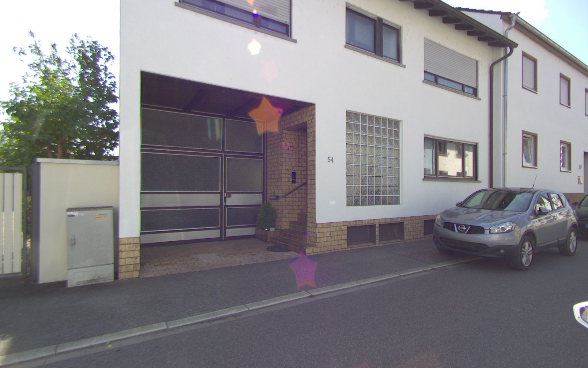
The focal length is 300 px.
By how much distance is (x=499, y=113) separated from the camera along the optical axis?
10956 millimetres

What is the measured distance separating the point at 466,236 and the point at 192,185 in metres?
6.46

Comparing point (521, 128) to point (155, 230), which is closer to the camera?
point (155, 230)

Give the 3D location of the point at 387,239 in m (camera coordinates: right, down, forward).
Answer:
(2.47, 1.39, 8.17)

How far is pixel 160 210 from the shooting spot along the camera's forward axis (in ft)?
24.2

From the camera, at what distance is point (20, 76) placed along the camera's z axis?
190 inches

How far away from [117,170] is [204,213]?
348 centimetres

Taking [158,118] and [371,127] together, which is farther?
[371,127]

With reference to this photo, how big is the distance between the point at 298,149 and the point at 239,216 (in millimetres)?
2437

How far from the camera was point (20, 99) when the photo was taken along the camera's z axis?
16.4ft

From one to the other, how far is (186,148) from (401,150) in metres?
5.79

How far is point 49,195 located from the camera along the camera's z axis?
4.62 m

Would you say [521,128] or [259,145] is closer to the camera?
[259,145]

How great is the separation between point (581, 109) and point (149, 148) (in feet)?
69.3

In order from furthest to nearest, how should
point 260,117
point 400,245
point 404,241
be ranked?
point 260,117, point 404,241, point 400,245

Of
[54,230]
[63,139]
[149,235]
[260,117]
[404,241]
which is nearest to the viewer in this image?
[54,230]

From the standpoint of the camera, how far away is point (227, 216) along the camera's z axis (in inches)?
327

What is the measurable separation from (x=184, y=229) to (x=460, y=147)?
9.03 metres

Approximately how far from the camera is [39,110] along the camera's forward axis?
16.0 ft

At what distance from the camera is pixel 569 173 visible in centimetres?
1502

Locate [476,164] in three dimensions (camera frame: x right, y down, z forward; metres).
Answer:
(6.38, -0.73, 10.63)

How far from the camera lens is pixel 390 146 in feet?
27.4

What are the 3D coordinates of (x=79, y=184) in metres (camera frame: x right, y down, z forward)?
(-3.46, -0.02, 4.81)
